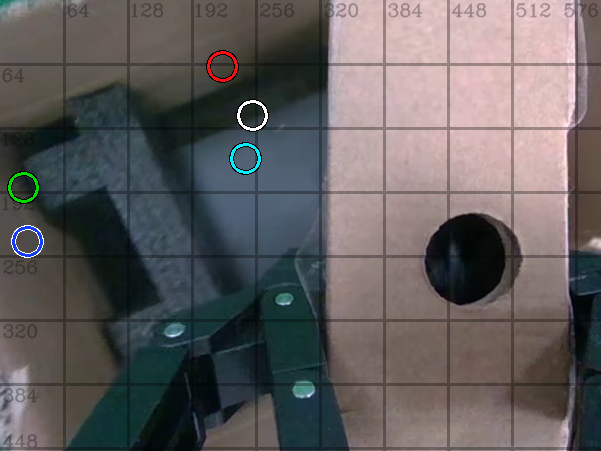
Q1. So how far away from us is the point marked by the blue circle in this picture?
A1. ~17.5 inches

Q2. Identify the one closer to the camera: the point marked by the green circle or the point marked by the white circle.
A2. the point marked by the green circle

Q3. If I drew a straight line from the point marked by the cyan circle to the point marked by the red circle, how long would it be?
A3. ~4.4 inches

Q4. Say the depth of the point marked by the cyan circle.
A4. ~24.1 inches

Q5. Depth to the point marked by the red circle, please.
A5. ~20.9 inches

